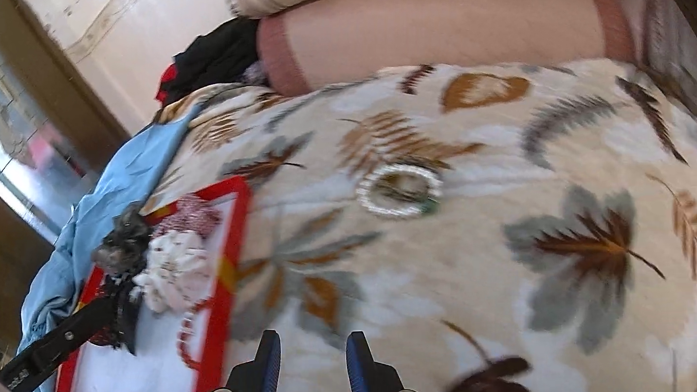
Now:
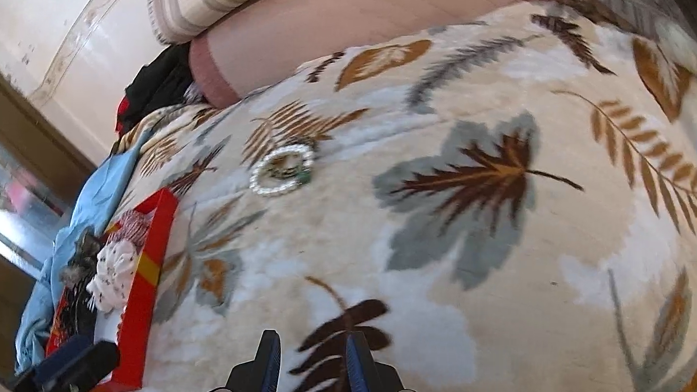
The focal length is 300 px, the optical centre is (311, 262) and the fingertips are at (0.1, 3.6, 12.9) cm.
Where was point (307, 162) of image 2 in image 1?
[434, 191]
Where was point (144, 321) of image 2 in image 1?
[220, 334]
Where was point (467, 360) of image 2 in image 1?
out of view
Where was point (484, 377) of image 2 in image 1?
out of view
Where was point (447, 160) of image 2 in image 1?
[567, 224]
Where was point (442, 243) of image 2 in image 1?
[569, 310]
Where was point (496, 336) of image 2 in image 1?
out of view
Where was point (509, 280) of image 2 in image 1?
[614, 350]
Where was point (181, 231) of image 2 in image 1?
[263, 232]
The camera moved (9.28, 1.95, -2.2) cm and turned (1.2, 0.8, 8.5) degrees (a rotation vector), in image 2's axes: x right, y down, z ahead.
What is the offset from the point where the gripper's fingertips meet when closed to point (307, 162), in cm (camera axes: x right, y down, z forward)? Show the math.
Match in image 1: (434, 191)
Lens distortion: too large to triangulate
Depth ~ 25.6 cm
Right of the camera ~ -0.4 cm
Down from the camera ~ -8.8 cm
Offset = (right, down, depth) - fingertips = (-0.4, -8.8, 25.6) - (0.1, 3.6, 12.9) = (-0.5, -12.4, 12.7) cm
Would closing now pinch that exact spot? no
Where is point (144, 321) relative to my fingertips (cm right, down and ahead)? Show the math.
Match in image 1: (220, 334)
Lens distortion: too large to triangulate
Depth ~ 24.9 cm
Right of the camera ~ -15.9 cm
Down from the camera ~ 5.6 cm
Offset = (right, down, depth) - fingertips = (-15.9, 5.6, 24.9) - (0.1, 3.6, 12.9) = (-16.0, 2.0, 12.0) cm
Would closing now pinch that exact spot? no
